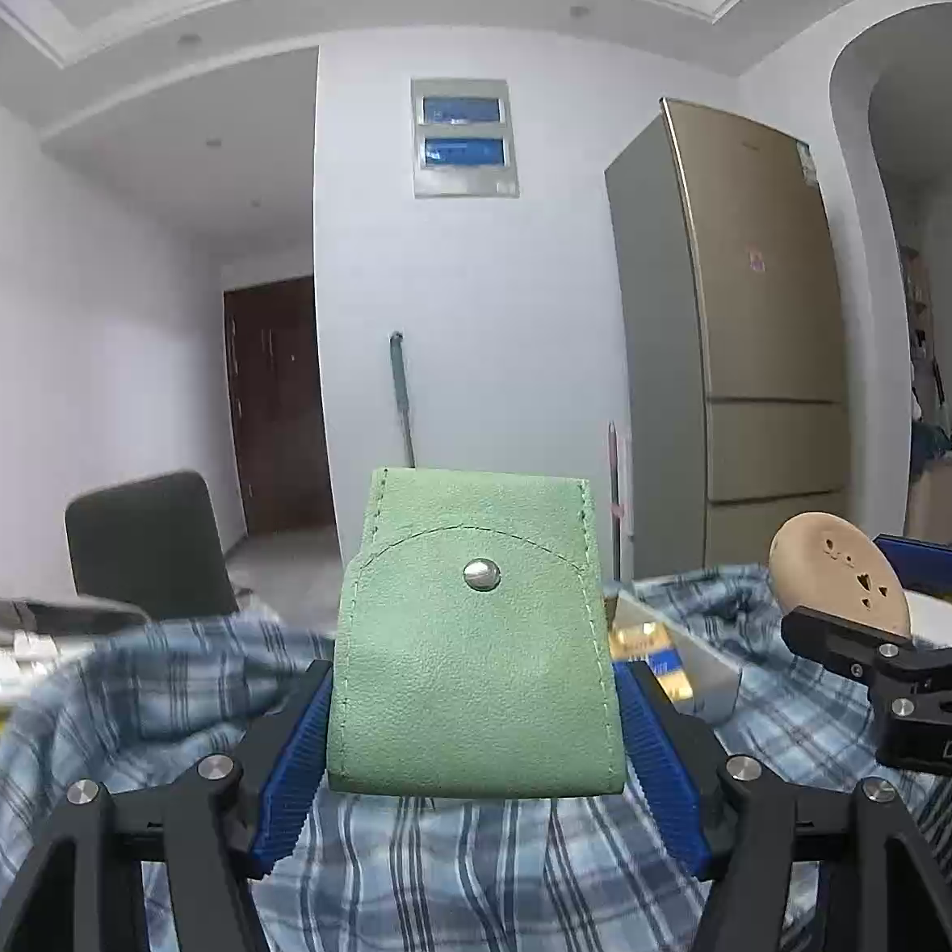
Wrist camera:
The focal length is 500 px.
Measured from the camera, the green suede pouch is 113 mm away.
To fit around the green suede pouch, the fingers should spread 69 mm.
